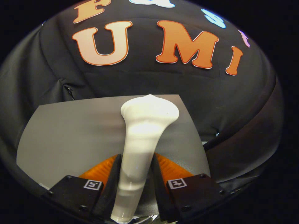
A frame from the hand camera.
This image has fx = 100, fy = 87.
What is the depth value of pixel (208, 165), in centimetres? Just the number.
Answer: 13.6
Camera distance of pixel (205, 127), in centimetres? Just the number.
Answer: 85.4
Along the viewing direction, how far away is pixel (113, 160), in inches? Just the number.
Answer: 4.4
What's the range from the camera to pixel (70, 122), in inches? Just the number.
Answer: 7.1
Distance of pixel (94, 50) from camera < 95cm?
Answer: yep
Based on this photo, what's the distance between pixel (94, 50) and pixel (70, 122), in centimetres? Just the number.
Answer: 55.0
